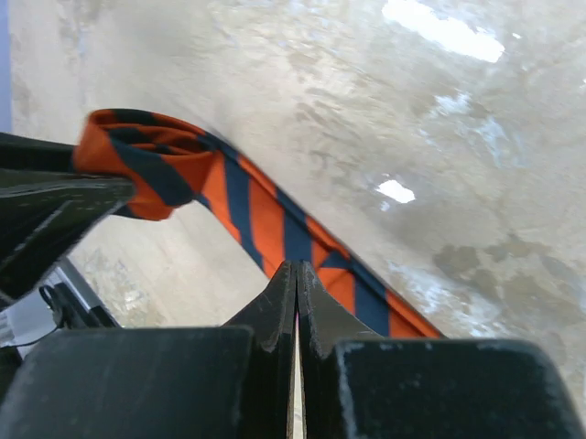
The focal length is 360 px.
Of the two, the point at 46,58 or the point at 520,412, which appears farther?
the point at 46,58

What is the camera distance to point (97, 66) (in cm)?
30.7

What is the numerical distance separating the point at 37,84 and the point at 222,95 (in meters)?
0.284

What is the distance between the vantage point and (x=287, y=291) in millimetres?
108

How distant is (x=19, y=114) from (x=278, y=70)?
15.74 inches

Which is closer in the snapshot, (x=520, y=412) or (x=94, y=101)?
(x=520, y=412)

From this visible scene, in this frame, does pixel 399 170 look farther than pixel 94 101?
No

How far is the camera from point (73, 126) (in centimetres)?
35.7

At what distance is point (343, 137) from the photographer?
18.7 cm

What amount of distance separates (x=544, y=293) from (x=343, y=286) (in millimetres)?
92

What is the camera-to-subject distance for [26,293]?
0.546ft

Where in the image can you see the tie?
[275,224]

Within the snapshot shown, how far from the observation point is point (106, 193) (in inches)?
7.28

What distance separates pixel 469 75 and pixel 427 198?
0.179 feet

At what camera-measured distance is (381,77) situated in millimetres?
168

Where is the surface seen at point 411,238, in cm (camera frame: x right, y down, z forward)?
(5.5, 0.6, 17.8)

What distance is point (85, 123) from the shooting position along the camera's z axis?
0.575 ft

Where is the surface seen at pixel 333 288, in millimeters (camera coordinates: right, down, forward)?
(18, 35, 199)
